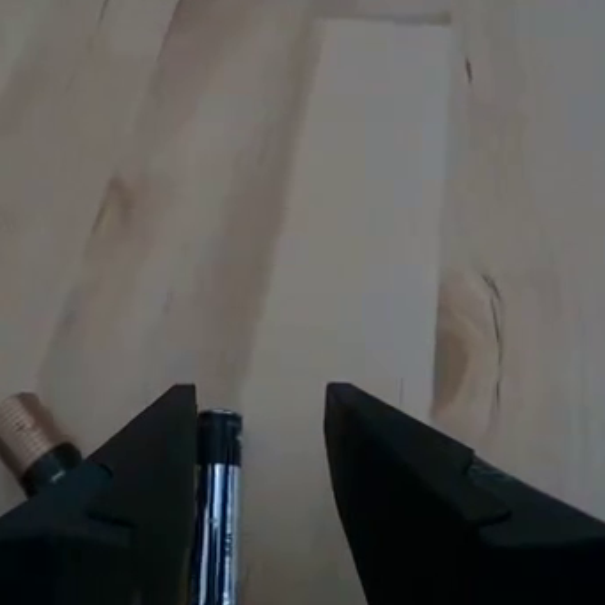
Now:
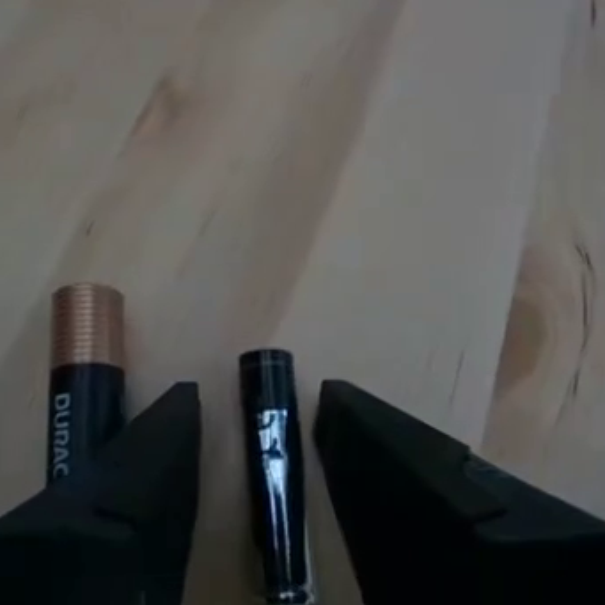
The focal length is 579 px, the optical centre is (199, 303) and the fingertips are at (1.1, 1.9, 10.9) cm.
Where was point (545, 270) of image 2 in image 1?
[462, 303]
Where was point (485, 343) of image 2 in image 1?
[420, 370]
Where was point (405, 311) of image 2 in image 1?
[349, 352]
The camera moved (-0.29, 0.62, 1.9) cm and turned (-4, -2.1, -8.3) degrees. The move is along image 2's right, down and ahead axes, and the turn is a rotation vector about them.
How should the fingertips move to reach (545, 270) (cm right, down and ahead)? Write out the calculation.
In image 1: (462, 303)
Lens distortion: small
With the camera's turn undone = (462, 303) rotated by (4, 2.1, 8.3) degrees = (488, 303)
Shift in x = 488 - 545 = -57 px
Pixels from centre = 488 - 199 = 289 px
Depth = (focal length * move right - pixels from centre * move ahead) / shift = (579 * (-0.29) - 289 * 1.9) / (-57) = (-167.91 - 549.1) / (-57) = -717.01 / (-57) = 12.6 cm
Right of the camera = (x - centre x) * depth / focal length = (545 - 199) * 12.6 / 579 = 7.5 cm
Down from the camera = (y - centre y) * depth / focal length = (270 - 303) * 12.6 / 579 = -0.7 cm
From the fingertips = (right, down, depth) - fingertips = (7.5, -0.7, 12.6) - (1.1, 1.9, 10.9) = (6.4, -2.6, 1.7) cm
Is that point where the fingertips would close? no
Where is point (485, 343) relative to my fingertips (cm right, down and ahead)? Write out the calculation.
In image 1: (420, 370)
Lens distortion: small
With the camera's turn undone = (420, 370) rotated by (4, 2.1, 8.3) degrees = (434, 363)
Shift in x = 434 - 485 = -51 px
Pixels from centre = 434 - 199 = 235 px
Depth = (focal length * move right - pixels from centre * move ahead) / shift = (579 * (-0.29) - 235 * 1.9) / (-51) = (-167.91 - 446.5) / (-51) = -614.41 / (-51) = 12.0 cm
Right of the camera = (x - centre x) * depth / focal length = (485 - 199) * 12.0 / 579 = 5.9 cm
Down from the camera = (y - centre y) * depth / focal length = (343 - 303) * 12.0 / 579 = 0.8 cm
From the fingertips = (right, down, depth) - fingertips = (5.9, 0.8, 12.0) - (1.1, 1.9, 10.9) = (4.8, -1.1, 1.1) cm
Is that point where the fingertips would close? maybe
